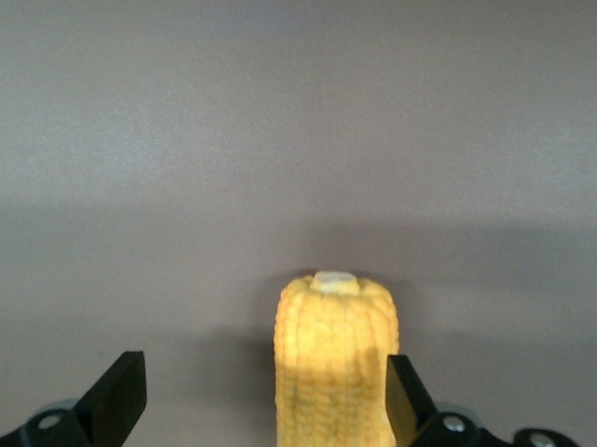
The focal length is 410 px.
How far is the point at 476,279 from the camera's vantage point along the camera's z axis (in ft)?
0.63

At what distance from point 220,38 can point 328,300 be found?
0.13m

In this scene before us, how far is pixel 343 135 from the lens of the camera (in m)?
0.19

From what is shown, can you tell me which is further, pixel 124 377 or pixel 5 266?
pixel 5 266

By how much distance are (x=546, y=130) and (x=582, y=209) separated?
4.0cm

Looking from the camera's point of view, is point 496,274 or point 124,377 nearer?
point 124,377

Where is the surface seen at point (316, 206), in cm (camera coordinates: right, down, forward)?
(0.8, -0.8, 19.4)

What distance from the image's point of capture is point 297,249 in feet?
0.64

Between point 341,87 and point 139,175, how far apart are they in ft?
0.35

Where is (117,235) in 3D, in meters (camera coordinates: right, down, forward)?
(-0.089, 0.006, 0.201)

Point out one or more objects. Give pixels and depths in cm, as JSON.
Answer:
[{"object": "corn", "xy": [336, 368], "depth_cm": 15.5}]

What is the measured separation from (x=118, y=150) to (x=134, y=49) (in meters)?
0.05

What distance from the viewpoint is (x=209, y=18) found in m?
0.19

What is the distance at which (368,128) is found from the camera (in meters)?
0.19

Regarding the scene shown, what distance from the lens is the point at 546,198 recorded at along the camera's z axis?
188mm

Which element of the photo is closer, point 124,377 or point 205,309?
point 124,377

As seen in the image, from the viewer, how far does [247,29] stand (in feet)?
0.62

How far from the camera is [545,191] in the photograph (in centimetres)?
18.8
